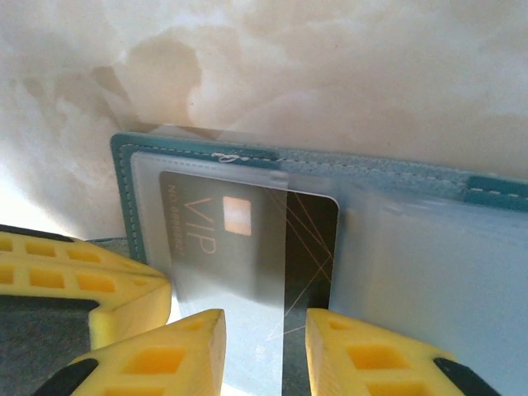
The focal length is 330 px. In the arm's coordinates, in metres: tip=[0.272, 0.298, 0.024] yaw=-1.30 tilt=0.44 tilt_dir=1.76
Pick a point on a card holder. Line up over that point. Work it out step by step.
Card holder: at (124, 190)
Going straight down, the gripper lands at: (274, 311)
Error right in the picture ≈ -0.055 m
Error up in the picture ≈ 0.030 m
Picture right, in the arm's axes = (cos(yaw), sin(yaw)) = (cos(-1.30), sin(-1.30)) = (0.267, -0.964)
Picture up, in the arm's axes = (-sin(yaw), cos(yaw)) = (0.964, 0.267)
Move = error right * picture right + error up * picture up = -0.055 * (0.267, -0.964) + 0.030 * (0.964, 0.267) = (0.014, 0.061) m
Target = tip + move = (0.272, 0.298) + (0.014, 0.061) = (0.286, 0.359) m
Distance to move = sqrt(0.014^2 + 0.061^2) = 0.063 m
Already lined up (within 0.02 m)? 0.063 >= 0.02, so no
